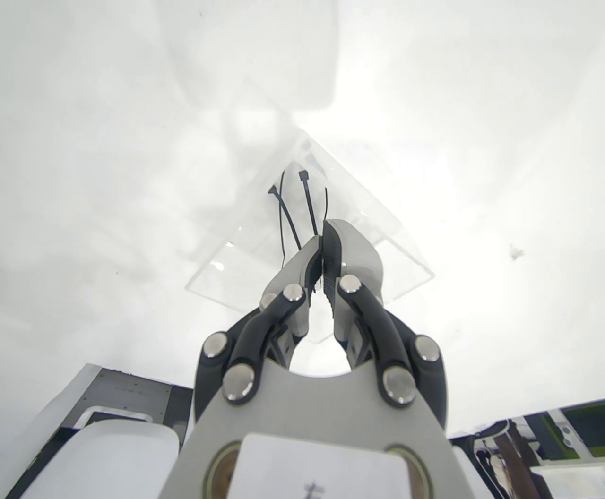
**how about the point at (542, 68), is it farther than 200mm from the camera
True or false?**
False.

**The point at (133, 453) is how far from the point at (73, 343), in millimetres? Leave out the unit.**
202

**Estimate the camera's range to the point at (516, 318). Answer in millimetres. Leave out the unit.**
211

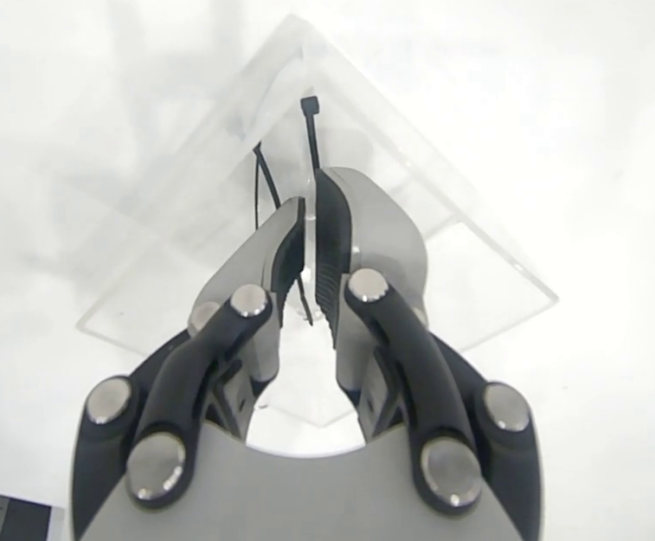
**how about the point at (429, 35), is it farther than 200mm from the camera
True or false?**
False.

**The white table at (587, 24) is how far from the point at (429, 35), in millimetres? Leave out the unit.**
43

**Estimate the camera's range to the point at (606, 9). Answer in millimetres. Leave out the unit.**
95

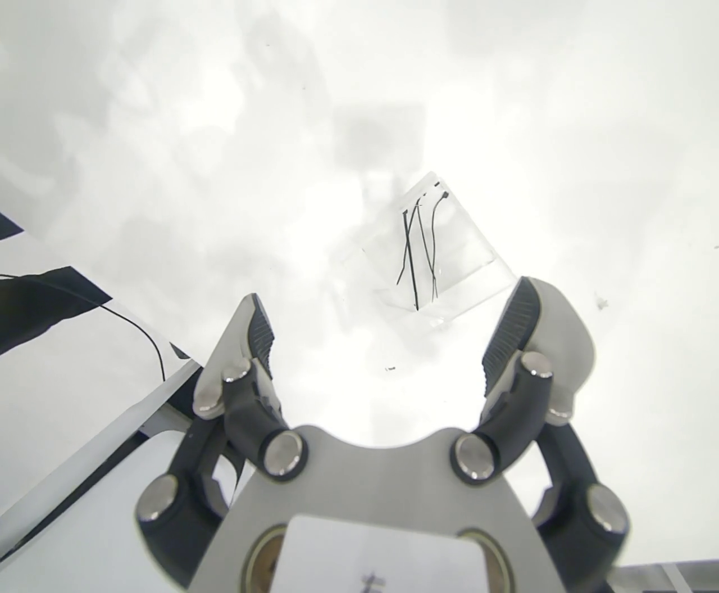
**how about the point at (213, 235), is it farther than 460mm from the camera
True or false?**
False.

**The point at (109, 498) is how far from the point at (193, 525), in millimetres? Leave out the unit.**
365

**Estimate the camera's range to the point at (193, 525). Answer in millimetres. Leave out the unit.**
57

